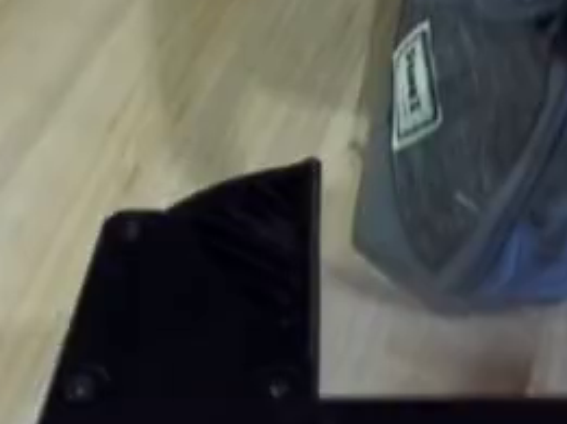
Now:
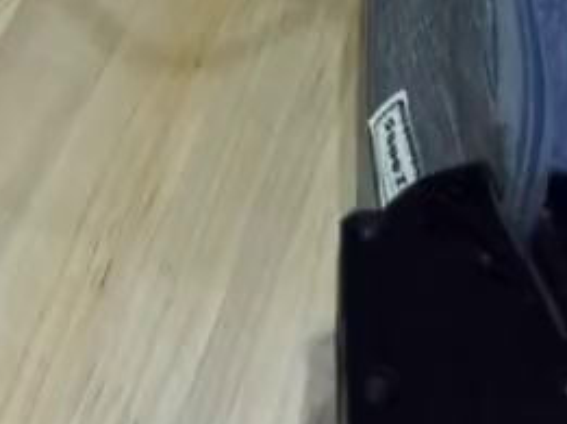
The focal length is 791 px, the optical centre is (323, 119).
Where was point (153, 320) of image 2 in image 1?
hidden
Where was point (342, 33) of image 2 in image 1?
out of view
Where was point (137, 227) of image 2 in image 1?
[167, 136]
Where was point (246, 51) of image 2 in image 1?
out of view
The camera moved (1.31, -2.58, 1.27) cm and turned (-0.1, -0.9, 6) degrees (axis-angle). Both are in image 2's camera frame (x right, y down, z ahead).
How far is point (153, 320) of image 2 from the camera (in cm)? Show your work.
Same point in image 1: hidden, so can't triangulate
Depth by eye ≈ 25.5 cm
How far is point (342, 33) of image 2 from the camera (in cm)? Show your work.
Same point in image 1: out of view, so can't triangulate
Depth by eye ≈ 31.4 cm
